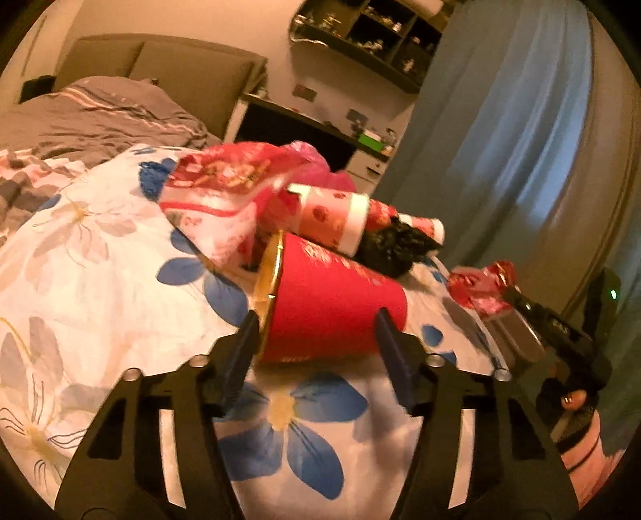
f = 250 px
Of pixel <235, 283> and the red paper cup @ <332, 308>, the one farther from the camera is pixel <235, 283>.
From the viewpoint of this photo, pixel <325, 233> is 23.6 cm away.
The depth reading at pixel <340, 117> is 167.4 cm.
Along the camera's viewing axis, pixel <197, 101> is 113.9 cm out.
